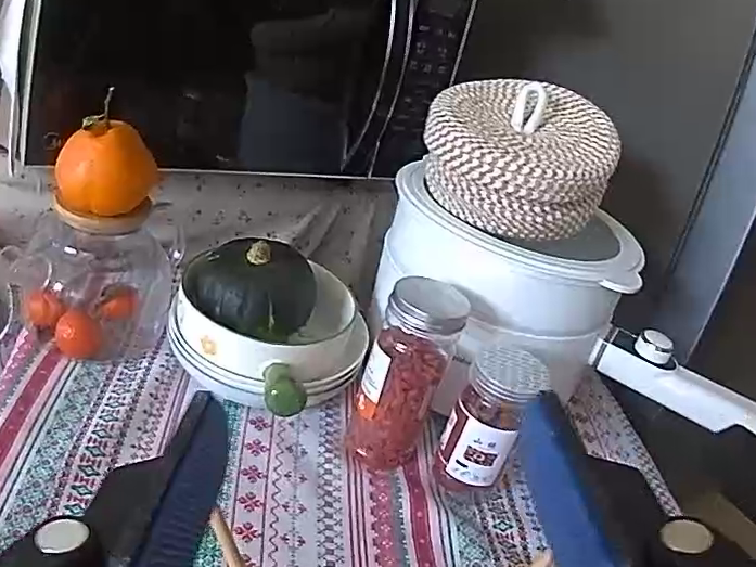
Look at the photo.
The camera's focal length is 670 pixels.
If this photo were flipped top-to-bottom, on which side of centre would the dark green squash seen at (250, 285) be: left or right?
Left.
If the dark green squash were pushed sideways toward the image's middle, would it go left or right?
Right.
